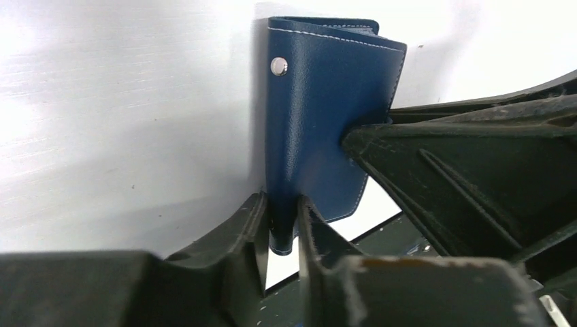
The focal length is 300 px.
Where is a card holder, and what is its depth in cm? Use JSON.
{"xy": [335, 64], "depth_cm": 12.0}
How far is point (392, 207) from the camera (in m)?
0.26
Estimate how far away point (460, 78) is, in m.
0.23
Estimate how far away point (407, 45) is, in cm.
17.2
